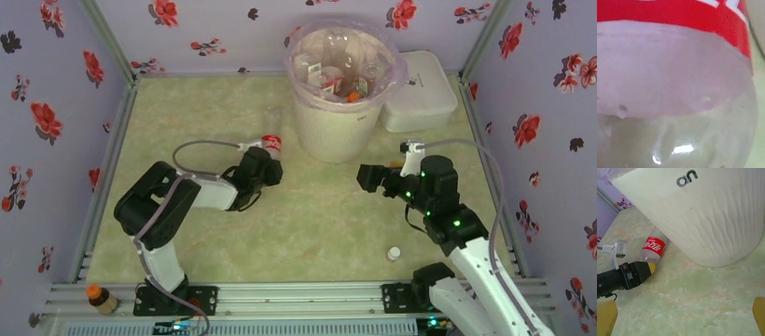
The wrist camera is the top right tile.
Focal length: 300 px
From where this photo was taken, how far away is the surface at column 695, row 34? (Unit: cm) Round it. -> 7 cm from the camera.
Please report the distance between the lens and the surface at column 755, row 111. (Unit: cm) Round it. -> It's roughly 15 cm from the lens.
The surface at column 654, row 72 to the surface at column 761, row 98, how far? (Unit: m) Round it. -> They're about 0.10 m apart.
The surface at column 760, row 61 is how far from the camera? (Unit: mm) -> About 165 mm.
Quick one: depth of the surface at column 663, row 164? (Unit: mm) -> The camera is 62 mm from the surface at column 663, row 164.
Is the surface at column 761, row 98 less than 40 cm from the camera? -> Yep
